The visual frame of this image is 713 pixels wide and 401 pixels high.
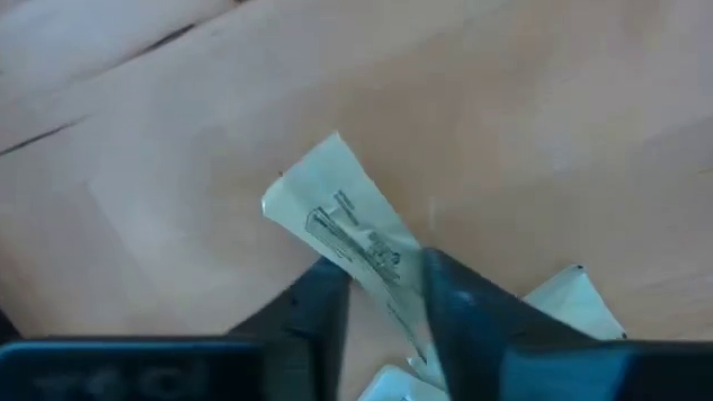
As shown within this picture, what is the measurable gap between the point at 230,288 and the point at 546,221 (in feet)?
0.294

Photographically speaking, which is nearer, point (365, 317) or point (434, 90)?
point (434, 90)

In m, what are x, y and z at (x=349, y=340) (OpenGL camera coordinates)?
(-0.002, -0.042, -0.110)

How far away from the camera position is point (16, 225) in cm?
10.2

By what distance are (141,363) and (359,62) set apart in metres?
0.072

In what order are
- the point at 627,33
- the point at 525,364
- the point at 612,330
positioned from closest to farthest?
the point at 525,364 → the point at 627,33 → the point at 612,330

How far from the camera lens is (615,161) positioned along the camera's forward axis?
0.292ft

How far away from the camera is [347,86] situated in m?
0.086

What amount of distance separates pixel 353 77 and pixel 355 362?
8.4cm

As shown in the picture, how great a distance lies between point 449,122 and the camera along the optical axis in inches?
3.45

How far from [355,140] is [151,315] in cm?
8.2

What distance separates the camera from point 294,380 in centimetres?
4.7

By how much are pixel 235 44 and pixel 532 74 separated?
0.068 meters

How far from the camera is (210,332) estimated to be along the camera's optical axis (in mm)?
111

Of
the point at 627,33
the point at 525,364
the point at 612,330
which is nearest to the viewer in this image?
the point at 525,364

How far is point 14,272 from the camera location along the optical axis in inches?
4.22

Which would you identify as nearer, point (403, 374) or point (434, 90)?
point (434, 90)

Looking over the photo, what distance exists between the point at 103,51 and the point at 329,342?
0.084 m

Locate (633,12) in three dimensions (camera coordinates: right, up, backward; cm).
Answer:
(6.0, 4.1, -7.8)

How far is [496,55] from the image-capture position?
82 millimetres

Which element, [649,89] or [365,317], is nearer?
[649,89]

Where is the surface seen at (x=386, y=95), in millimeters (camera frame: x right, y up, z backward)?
(7, 25, -86)

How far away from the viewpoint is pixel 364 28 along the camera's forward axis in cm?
8.2
